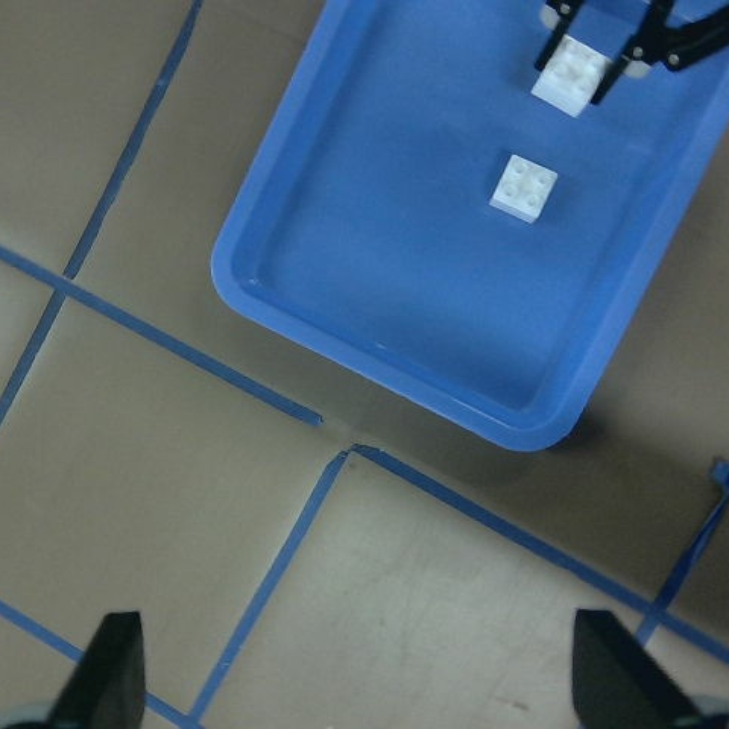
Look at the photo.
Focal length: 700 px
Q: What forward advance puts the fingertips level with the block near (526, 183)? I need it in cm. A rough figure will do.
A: 33
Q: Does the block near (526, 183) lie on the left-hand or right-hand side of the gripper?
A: right
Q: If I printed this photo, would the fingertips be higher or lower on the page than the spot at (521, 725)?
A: higher
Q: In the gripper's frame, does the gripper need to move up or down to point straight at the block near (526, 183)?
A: up
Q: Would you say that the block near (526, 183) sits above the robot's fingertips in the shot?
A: yes
